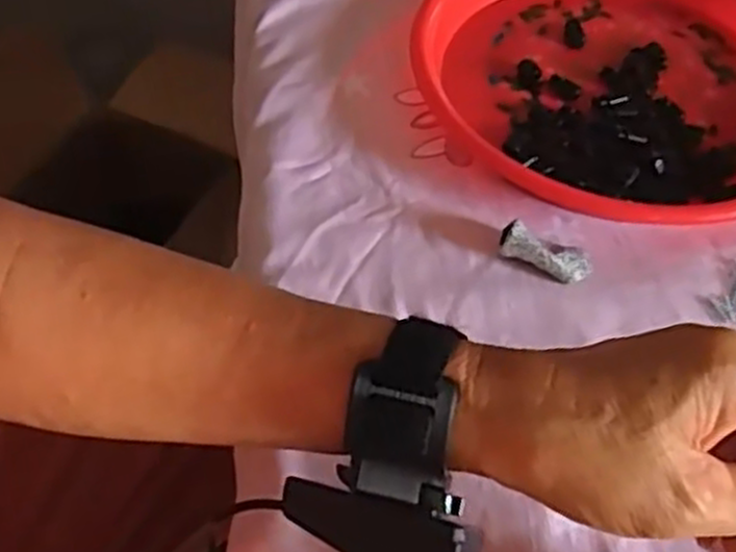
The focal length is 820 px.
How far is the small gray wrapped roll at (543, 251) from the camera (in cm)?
43.2
